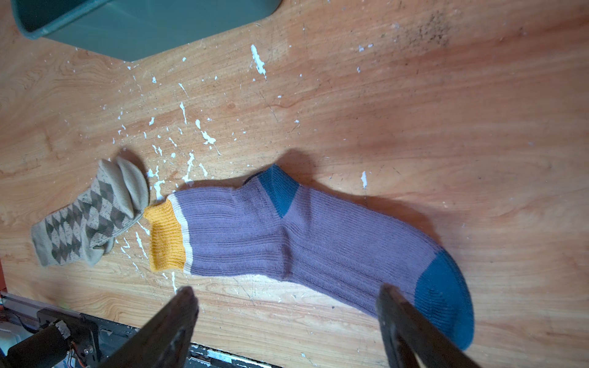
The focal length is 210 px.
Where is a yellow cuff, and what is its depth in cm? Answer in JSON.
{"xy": [166, 249], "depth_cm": 24.7}
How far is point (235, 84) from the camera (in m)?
0.202
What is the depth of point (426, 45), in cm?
14.3
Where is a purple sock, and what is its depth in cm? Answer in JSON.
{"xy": [273, 228], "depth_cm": 19.5}
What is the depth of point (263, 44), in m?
0.187
